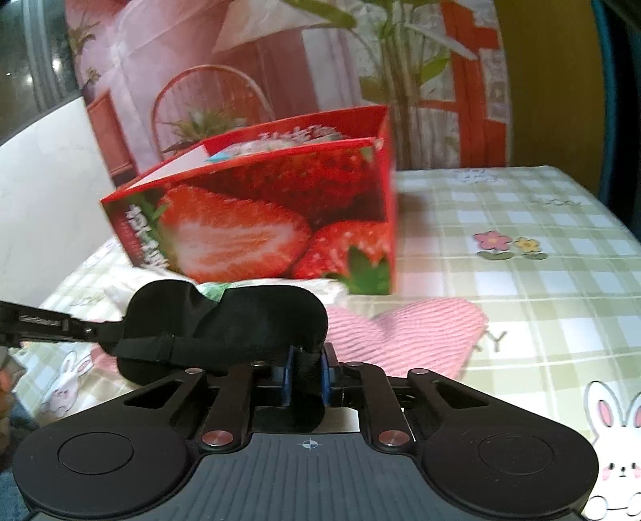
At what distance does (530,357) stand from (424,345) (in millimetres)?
81

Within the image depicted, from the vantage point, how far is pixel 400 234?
1.049 ft

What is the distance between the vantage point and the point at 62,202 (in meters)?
0.90

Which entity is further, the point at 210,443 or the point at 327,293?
the point at 327,293

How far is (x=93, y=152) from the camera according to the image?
930 mm

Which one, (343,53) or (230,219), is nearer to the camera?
(230,219)

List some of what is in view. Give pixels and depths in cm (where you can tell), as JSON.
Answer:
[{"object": "mask", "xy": [228, 320]}, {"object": "pink knitted cloth", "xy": [412, 332], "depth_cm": 18.6}, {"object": "red strawberry box", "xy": [261, 224], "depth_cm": 23.6}]

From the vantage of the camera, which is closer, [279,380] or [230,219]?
[279,380]

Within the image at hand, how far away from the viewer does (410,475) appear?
0.145ft

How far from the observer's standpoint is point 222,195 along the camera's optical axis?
22.8 cm

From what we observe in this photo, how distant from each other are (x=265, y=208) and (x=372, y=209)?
0.266 feet

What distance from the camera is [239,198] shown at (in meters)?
0.23

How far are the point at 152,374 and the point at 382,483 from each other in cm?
17.8

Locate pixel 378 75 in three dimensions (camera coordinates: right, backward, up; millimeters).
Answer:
(143, -475, 401)

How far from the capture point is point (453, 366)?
16.9cm

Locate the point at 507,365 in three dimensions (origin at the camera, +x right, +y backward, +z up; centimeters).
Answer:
(13.3, -15.9, -5.7)

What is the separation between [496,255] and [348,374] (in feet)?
0.78

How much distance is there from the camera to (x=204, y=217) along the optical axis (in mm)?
248
